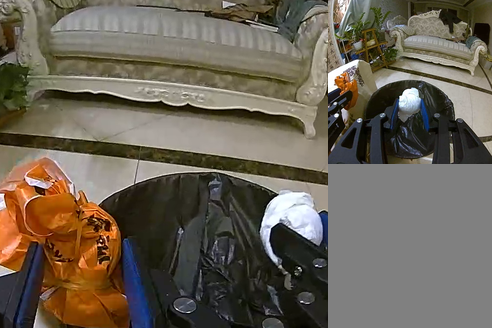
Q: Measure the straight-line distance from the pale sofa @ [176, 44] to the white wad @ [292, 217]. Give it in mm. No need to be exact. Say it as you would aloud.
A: One thousand two hundred sixty-five millimetres
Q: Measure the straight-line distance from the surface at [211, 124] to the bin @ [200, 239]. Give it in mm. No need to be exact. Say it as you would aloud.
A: One thousand two hundred forty millimetres
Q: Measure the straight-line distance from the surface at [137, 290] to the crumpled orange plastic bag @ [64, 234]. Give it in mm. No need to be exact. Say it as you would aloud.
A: Thirty-nine millimetres
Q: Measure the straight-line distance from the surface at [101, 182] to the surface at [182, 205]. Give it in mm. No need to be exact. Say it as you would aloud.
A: Eight hundred sixteen millimetres
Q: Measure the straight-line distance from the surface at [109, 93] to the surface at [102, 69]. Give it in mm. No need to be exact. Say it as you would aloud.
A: One hundred thirty-nine millimetres
